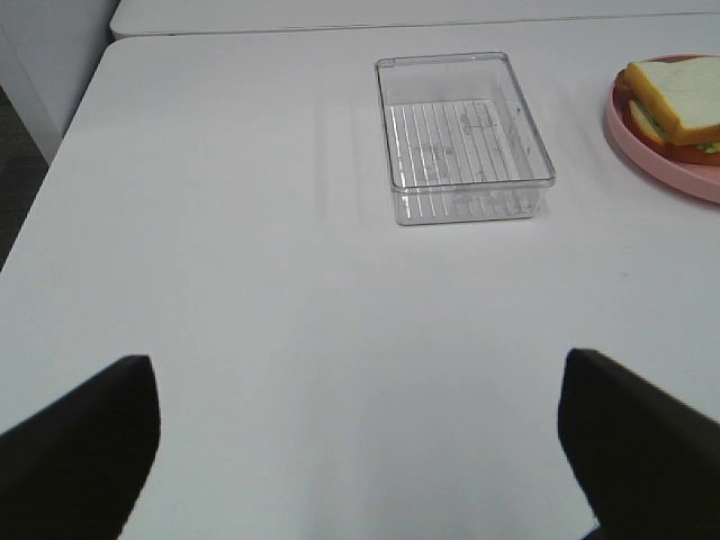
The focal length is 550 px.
What's the camera depth reading for the white counter at (x=281, y=339), in millimetres? A rough figure will do. Answer in JSON.

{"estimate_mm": 408}

How much distance separates the camera from pixel (x=29, y=311), in millimetres? A rough figure will do. Answer in JSON.

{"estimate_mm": 429}

How far away from the viewer does pixel (x=411, y=127) sit, in millimetres? A rough figure will do. Answer in JSON.

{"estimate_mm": 568}

